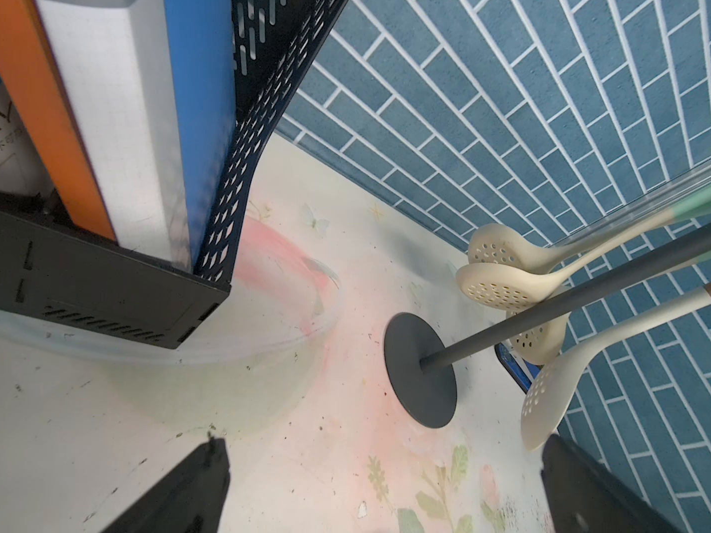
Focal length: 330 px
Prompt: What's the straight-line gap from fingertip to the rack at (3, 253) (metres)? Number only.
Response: 0.192

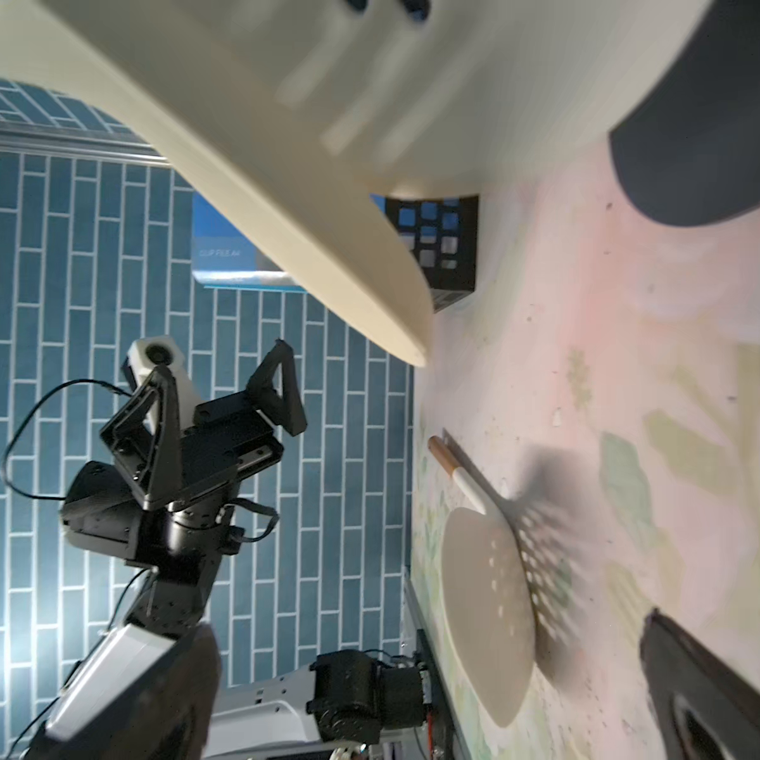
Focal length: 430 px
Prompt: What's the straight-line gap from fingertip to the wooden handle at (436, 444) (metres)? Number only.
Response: 0.403

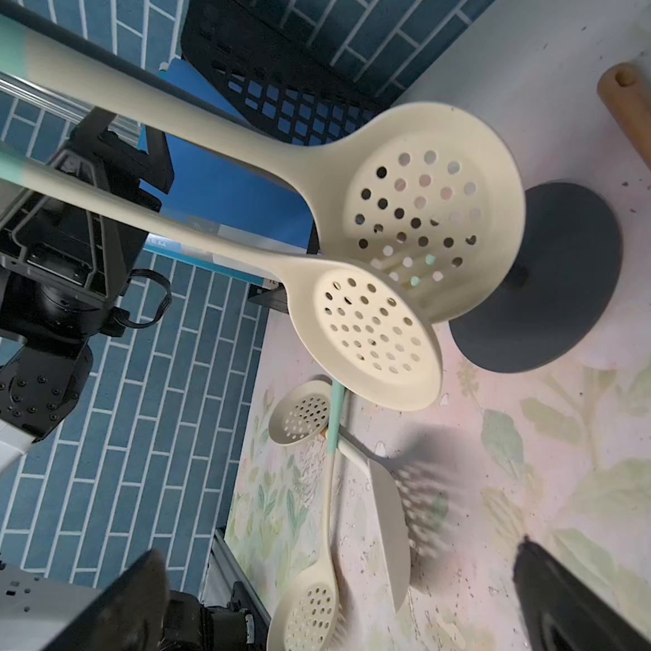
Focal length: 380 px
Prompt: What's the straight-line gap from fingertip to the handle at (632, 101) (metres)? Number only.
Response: 0.302

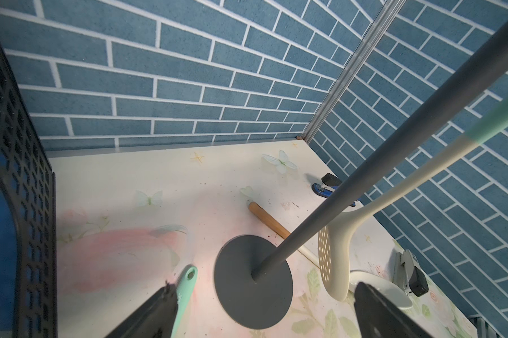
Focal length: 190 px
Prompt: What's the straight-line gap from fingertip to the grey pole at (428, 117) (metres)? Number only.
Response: 0.138

